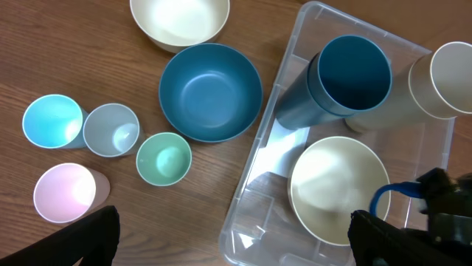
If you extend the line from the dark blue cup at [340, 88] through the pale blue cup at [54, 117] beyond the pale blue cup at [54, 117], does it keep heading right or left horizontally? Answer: left
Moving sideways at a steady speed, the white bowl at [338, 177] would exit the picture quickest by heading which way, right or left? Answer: right
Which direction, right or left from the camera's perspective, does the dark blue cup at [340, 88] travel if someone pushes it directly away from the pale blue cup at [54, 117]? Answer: right
